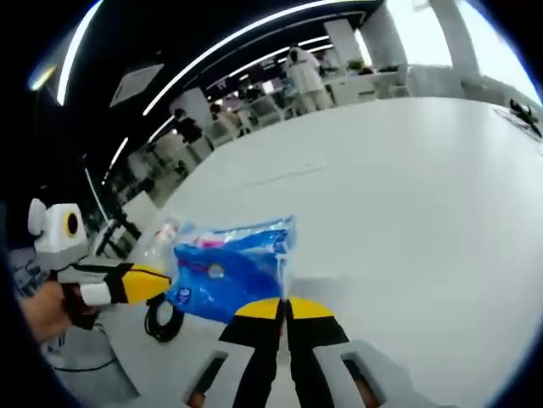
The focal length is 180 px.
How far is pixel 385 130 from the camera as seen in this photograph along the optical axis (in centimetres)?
41.4

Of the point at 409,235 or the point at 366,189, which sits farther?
the point at 366,189

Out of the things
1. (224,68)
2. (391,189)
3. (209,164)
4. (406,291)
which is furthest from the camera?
(224,68)

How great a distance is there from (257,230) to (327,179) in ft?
0.778

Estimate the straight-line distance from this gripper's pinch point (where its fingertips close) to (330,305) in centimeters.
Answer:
8.2

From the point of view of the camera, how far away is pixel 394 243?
0.640 ft

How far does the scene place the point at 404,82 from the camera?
1.644 meters

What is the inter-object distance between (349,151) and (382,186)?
0.162 m

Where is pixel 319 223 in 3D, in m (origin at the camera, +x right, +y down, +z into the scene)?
(0.060, 0.018, 0.274)

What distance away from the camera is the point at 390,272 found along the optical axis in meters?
0.172

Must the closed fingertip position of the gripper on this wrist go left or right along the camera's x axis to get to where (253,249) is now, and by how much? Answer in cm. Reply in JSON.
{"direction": "left", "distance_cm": 3.3}

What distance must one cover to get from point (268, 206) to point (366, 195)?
0.190m

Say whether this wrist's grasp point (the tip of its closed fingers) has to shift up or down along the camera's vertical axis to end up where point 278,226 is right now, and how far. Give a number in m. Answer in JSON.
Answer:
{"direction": "up", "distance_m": 0.043}

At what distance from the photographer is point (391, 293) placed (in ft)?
0.506

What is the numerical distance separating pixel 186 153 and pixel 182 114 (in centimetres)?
126.8

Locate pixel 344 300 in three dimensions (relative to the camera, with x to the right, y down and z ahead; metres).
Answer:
(0.071, 0.098, 0.174)

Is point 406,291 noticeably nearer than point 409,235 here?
Yes

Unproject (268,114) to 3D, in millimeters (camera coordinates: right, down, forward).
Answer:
(-188, -1496, 2446)

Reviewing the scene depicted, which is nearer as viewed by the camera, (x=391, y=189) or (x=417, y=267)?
(x=417, y=267)

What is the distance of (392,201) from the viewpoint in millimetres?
242

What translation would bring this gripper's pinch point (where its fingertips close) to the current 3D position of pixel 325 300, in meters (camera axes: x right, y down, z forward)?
(0.040, 0.045, 0.056)

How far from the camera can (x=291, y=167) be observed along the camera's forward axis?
1.461 ft

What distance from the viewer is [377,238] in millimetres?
212

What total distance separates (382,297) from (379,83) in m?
3.440

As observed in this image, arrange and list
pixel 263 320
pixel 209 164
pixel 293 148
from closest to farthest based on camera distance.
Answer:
1. pixel 263 320
2. pixel 293 148
3. pixel 209 164

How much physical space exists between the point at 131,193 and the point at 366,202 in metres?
5.754

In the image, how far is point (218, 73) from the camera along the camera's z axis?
147.19 inches
